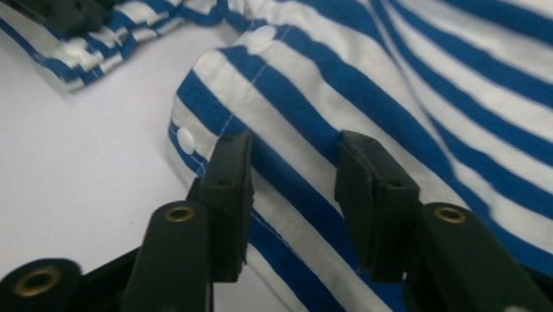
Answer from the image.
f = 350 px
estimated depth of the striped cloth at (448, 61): 127 mm.
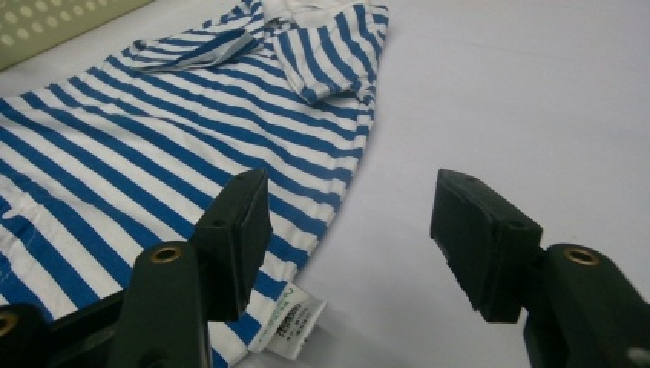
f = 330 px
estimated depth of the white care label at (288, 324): 129 mm.
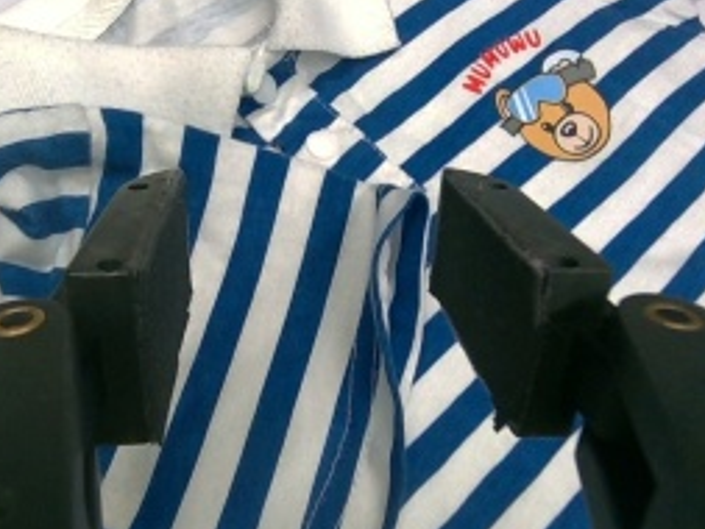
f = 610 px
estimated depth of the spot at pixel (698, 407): 66 mm.
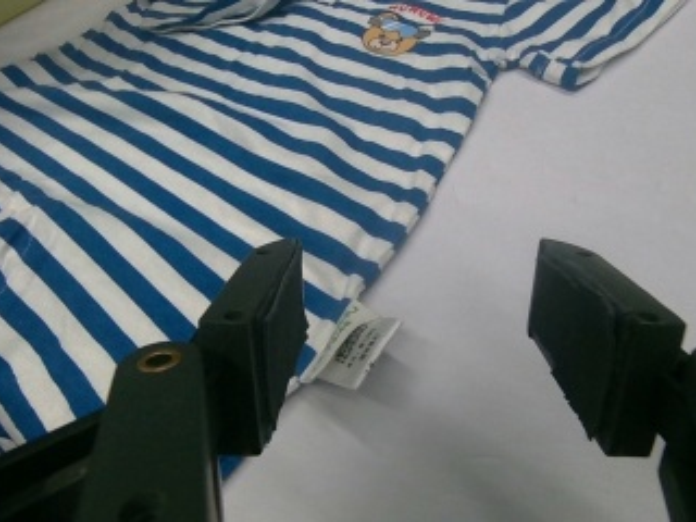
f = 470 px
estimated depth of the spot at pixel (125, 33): 315 mm.
